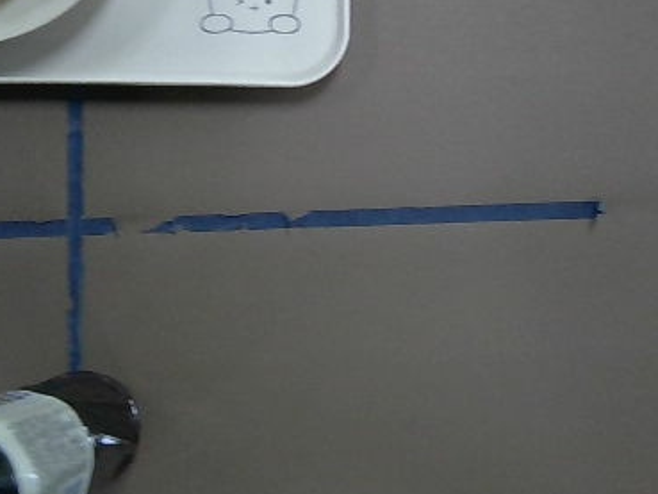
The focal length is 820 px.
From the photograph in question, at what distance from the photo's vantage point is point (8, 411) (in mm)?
331

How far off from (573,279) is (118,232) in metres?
0.265

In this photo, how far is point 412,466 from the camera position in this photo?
0.475 m

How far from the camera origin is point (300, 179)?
485 millimetres

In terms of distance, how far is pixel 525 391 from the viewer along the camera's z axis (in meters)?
0.477

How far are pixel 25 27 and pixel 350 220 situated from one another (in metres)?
0.220

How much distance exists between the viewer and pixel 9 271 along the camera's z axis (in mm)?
481

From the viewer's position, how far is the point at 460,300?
1.577ft

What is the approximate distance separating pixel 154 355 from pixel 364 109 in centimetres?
18.9

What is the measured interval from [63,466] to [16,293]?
17.5cm

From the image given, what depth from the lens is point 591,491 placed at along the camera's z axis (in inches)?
18.66

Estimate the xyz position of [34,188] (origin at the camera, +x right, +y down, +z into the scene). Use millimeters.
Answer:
(-175, -35, 484)

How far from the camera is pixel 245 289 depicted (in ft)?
1.578

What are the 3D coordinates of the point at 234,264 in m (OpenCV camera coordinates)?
(-0.055, 0.010, 0.482)

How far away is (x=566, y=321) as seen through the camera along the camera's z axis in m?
0.480

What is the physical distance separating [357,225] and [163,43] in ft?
0.527

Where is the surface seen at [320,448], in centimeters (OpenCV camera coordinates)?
(-0.5, 11.3, 47.6)

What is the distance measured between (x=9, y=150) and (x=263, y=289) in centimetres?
17.4
